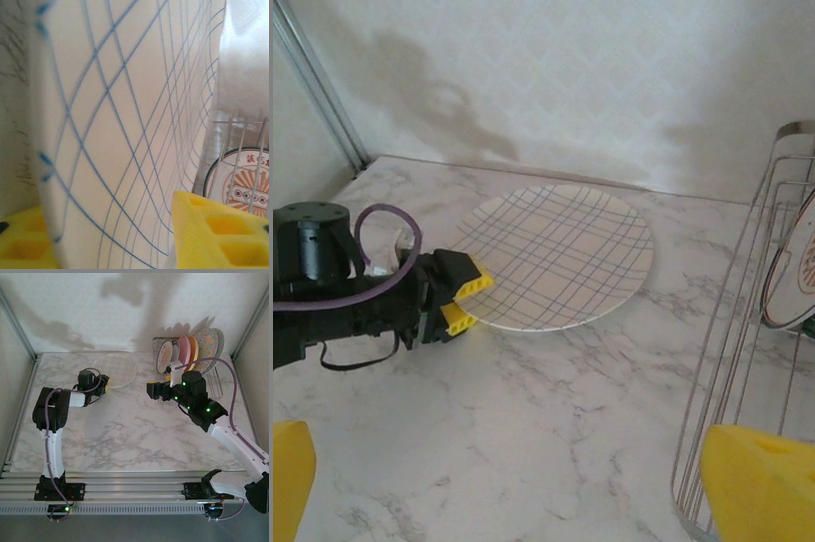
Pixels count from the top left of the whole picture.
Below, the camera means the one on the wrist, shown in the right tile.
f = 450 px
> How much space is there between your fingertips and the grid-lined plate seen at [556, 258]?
approx. 438 millimeters
